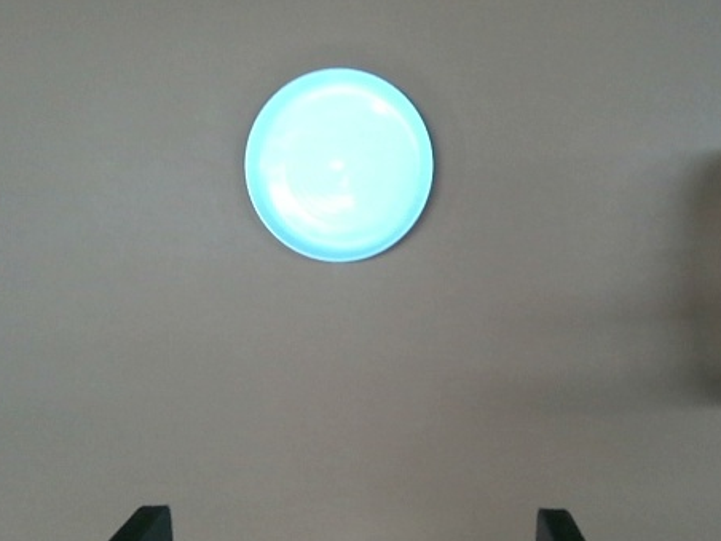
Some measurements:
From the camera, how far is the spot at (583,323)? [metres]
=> 0.613 metres
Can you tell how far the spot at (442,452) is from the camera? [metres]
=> 0.635 metres
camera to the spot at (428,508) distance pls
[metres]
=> 0.639 metres
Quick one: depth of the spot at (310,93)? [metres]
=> 0.624 metres
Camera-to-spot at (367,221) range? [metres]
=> 0.627 metres
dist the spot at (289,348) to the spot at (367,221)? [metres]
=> 0.156 metres
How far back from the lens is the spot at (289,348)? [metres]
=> 0.648 metres
